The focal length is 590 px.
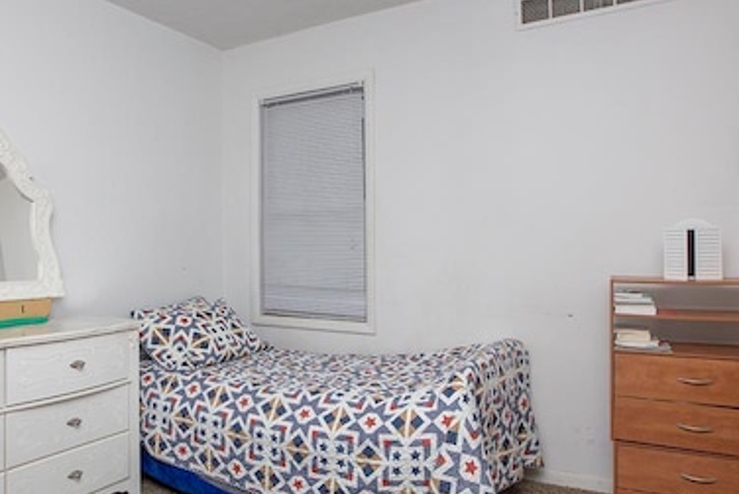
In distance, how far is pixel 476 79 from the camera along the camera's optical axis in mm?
3350

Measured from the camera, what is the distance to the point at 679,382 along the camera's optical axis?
8.32 feet

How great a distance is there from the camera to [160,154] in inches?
140

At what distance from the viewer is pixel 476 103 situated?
3.35m

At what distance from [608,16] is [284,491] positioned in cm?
273

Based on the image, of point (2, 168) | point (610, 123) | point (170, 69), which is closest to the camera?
point (2, 168)

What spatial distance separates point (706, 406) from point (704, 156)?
3.75 feet

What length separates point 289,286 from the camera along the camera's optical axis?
12.8 ft

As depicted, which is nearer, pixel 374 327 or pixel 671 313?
pixel 671 313

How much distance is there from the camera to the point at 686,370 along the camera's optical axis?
252 centimetres

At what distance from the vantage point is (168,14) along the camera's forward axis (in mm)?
3422

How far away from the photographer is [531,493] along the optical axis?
3.01 metres

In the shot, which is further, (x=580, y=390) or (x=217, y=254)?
(x=217, y=254)

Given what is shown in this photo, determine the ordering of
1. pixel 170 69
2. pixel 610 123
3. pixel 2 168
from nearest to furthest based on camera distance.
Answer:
1. pixel 2 168
2. pixel 610 123
3. pixel 170 69

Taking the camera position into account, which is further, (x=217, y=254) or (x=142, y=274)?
(x=217, y=254)

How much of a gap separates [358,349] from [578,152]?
167 cm

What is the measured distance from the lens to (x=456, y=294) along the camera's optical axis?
3389 millimetres

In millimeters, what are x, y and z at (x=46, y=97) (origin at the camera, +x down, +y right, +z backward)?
(-772, -1672, -2835)

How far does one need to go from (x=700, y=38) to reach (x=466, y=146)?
1154 millimetres

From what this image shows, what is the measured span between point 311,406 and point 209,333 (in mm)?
948

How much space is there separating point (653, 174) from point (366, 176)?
59.6 inches

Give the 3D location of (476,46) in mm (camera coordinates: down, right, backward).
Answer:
(-1116, 574, -3352)

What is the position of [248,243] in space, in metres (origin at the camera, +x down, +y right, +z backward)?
(-0.03, -0.86, -4.01)
